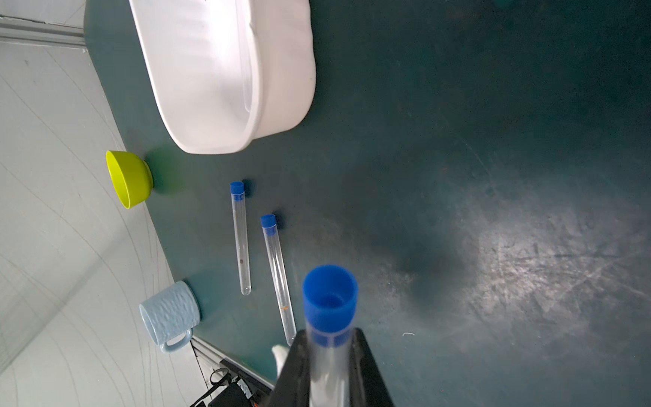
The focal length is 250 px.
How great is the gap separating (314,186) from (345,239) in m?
0.052

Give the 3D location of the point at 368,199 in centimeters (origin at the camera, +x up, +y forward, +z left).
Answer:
(0.3, 19.5, -3.3)

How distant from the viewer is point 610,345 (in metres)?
0.124

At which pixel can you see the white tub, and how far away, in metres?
(280, 60), 0.153 metres

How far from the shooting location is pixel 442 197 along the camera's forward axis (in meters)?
0.159

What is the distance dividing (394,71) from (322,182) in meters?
0.099

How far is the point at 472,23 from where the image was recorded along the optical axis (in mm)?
127

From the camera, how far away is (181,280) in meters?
0.598

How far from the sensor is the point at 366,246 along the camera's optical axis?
20.8 cm

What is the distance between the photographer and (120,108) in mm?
546

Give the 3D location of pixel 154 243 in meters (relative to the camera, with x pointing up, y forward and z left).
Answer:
(-0.094, 0.636, 0.430)

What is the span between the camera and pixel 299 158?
0.232 m

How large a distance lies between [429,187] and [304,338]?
117 mm

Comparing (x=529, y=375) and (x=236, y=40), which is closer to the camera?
(x=529, y=375)

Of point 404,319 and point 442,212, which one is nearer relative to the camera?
point 442,212

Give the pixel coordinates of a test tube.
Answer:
(330,297)

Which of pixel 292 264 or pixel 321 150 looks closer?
pixel 321 150

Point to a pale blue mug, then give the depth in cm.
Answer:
(170, 313), 51.6 cm

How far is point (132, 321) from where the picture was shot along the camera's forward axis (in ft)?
1.941

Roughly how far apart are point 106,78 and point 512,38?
2.443ft
